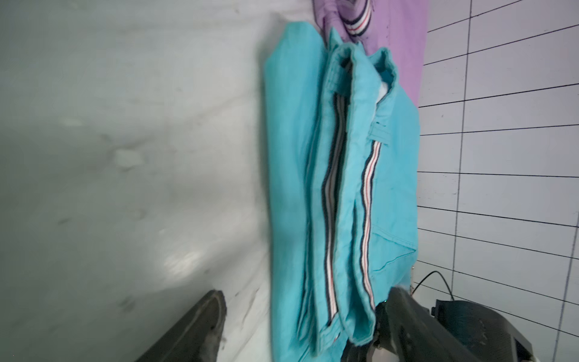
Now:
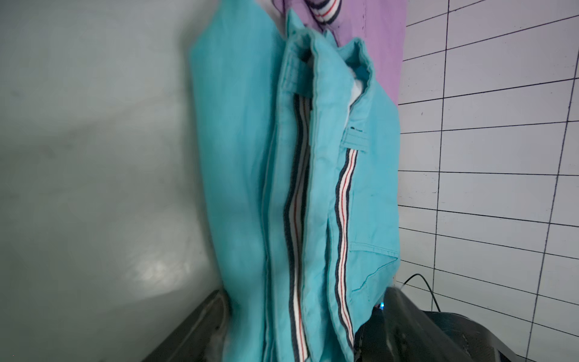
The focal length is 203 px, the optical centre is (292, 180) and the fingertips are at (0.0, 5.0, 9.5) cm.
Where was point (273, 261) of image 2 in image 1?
[314, 223]
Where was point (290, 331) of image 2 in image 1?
[324, 284]
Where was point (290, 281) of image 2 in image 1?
[326, 243]
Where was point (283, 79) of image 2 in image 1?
[327, 81]
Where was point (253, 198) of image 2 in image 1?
[301, 173]
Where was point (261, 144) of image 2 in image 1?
[308, 130]
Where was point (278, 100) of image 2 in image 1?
[323, 97]
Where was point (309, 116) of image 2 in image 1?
[346, 110]
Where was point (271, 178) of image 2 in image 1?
[315, 157]
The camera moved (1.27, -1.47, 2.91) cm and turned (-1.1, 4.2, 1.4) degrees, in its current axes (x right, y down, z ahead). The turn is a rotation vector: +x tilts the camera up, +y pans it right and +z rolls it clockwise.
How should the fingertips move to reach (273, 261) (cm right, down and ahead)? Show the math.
Same point in image 1: (314, 223)
Lens distortion: small
With the camera's turn undone = (314, 223) rotated by (1.1, -4.2, -1.4) degrees = (300, 218)
Parallax in y = 218 - 261 = -43 px
Pixels from centre = 218 - 180 = 38 px
Depth = (focal length × move down - pixels from centre × move ahead) / parallax = (203 × (-1.47) - 38 × 2.91) / (-43) = (-298.41 - 110.58) / (-43) = -408.99 / (-43) = 9.5 cm
Right of the camera ≈ -0.9 cm
Down from the camera ≈ 3.6 cm
From the fingertips = (right, down, depth) - fingertips = (-0.9, 3.6, 9.5) - (0.0, 5.0, 9.5) = (-0.9, -1.4, 0.0) cm
If I closed now, would that point be between the fingertips? maybe
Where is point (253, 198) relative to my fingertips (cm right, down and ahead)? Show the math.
Same point in image 1: (301, 173)
Lens distortion: small
With the camera's turn undone = (301, 173) rotated by (1.1, -4.2, -1.4) degrees = (286, 169)
Parallax in x = 286 - 253 = 33 px
Pixels from centre = 286 - 292 = -6 px
Depth = (focal length × move right - pixels from centre × move ahead) / parallax = (203 × 1.27 - (-6) × 2.91) / 33 = (257.81 - (-17.46)) / 33 = 275.27 / 33 = 8.3 cm
Right of the camera = (x - centre x) × depth / focal length = (253 - 292) × 8.3 / 203 = -1.6 cm
Down from the camera = (y - centre y) × depth / focal length = (198 - 180) × 8.3 / 203 = 0.7 cm
From the fingertips = (right, down, depth) - fingertips = (-1.6, 0.7, 8.3) - (0.0, 5.0, 9.5) = (-1.6, -4.3, -1.2) cm
If I closed now, would that point be between the fingertips? no
